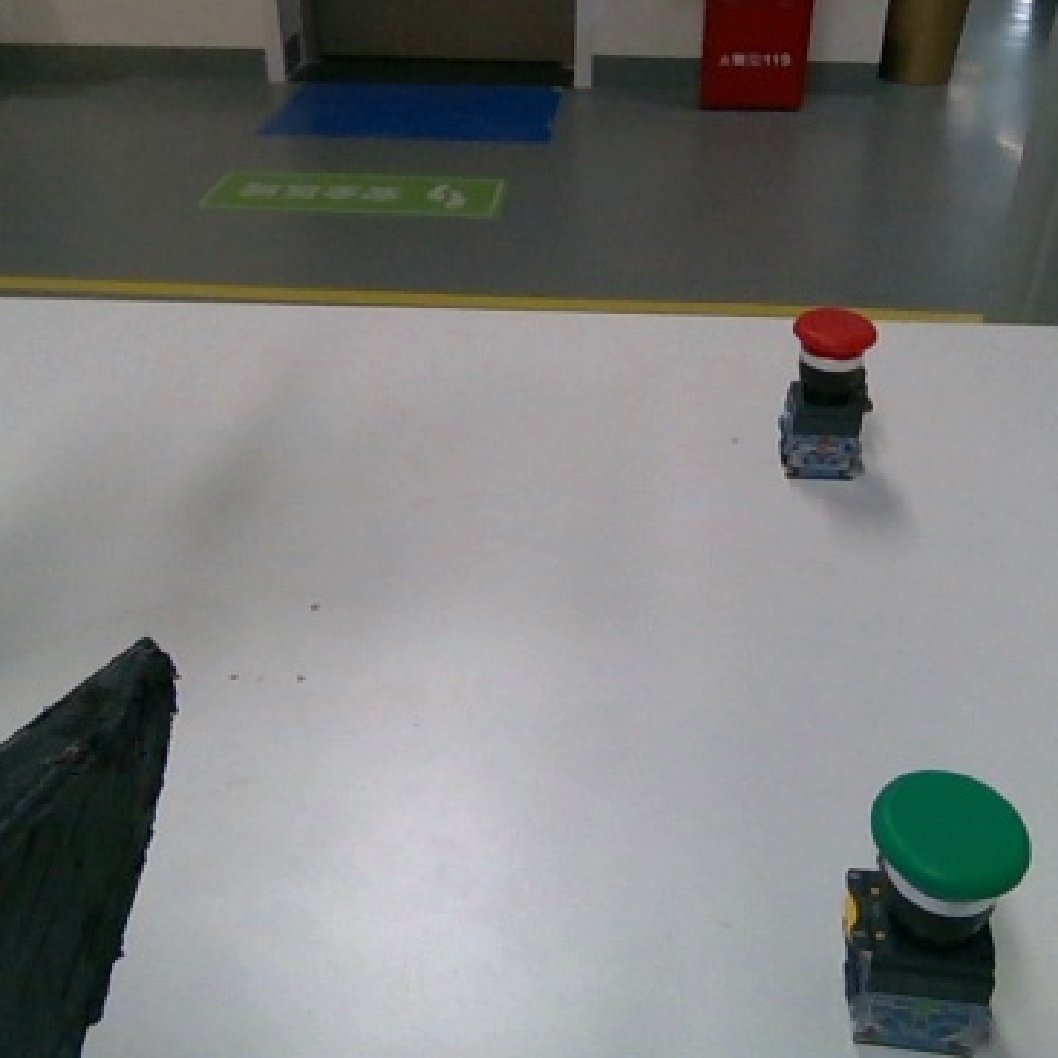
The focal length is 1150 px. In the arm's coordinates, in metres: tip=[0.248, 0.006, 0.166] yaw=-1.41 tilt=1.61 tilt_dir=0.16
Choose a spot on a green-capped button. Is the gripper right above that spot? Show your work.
Green-capped button: at (935, 906)
Going straight down, the gripper lands: below the picture
Offset right in the picture ≈ 0.080 m
Offset up in the picture ≈ 0.108 m
Picture right, in the arm's axes = (cos(yaw), sin(yaw)) = (cos(-1.41), sin(-1.41)) = (0.160, -0.987)
Picture up, in the arm's axes = (-sin(yaw), cos(yaw)) = (0.987, 0.160)
Move = offset right × picture right + offset up × picture up = 0.080 × (0.160, -0.987) + 0.108 × (0.987, 0.160) = (0.119, -0.062) m
New position = tip + move = (0.248, 0.006) + (0.119, -0.062) = (0.367, -0.056) m
Distance to move = √(0.119² + (-0.062)²) = 0.134 m
Lined up (within 0.02 m)? 0.134 ≥ 0.02, so no
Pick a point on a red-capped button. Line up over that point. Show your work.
Red-capped button: at (828, 393)
Going straight down, the gripper lands: below the picture
Offset right in the picture ≈ 0.116 m
Offset up in the picture ≈ 0.391 m
Picture right, in the arm's axes = (cos(yaw), sin(yaw)) = (cos(-1.41), sin(-1.41)) = (0.160, -0.987)
Picture up, in the arm's axes = (-sin(yaw), cos(yaw)) = (0.987, 0.160)
Move = offset right × picture right + offset up × picture up = 0.116 × (0.160, -0.987) + 0.391 × (0.987, 0.160) = (0.404, -0.052) m
New position = tip + move = (0.248, 0.006) + (0.404, -0.052) = (0.652, -0.046) m
Distance to move = √(0.404² + (-0.052)²) = 0.407 m
Already lined up (within 0.02 m)? 0.407 ≥ 0.02, so no
